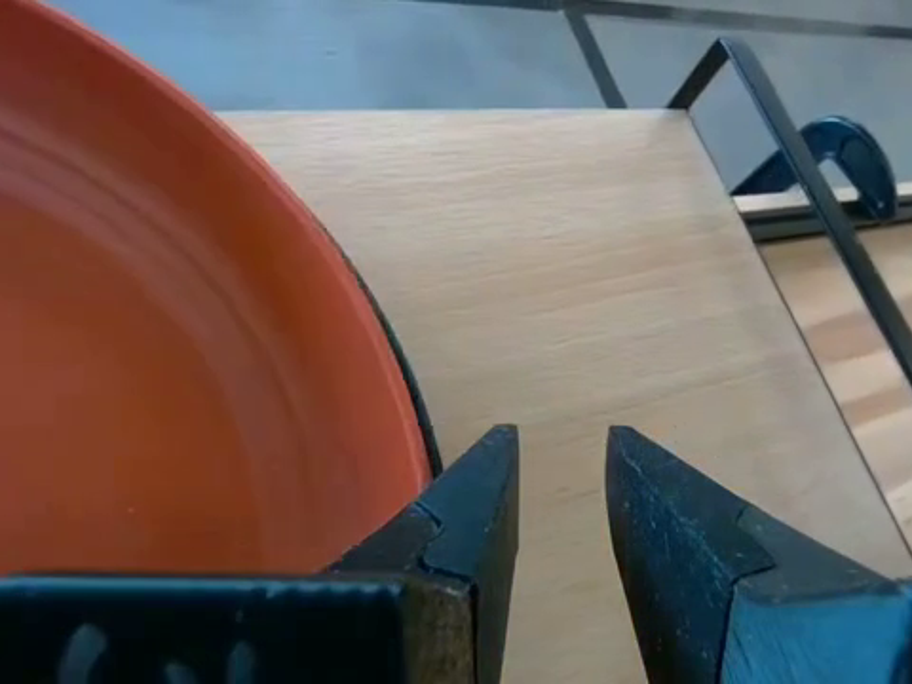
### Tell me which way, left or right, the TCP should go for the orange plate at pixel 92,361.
left

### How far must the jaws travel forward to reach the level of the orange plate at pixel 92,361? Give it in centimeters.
2.5cm

